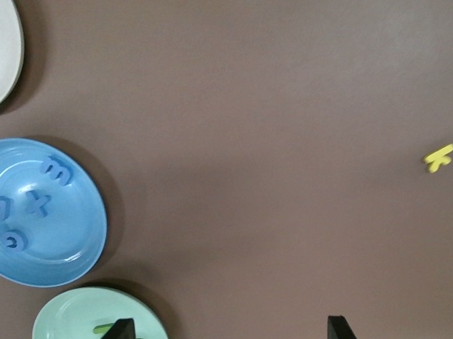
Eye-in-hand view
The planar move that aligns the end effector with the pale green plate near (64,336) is 10 inches left and 7 inches down.
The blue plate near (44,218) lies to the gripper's left.
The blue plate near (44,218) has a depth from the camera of 17 inches.
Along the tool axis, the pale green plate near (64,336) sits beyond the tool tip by 12 inches.
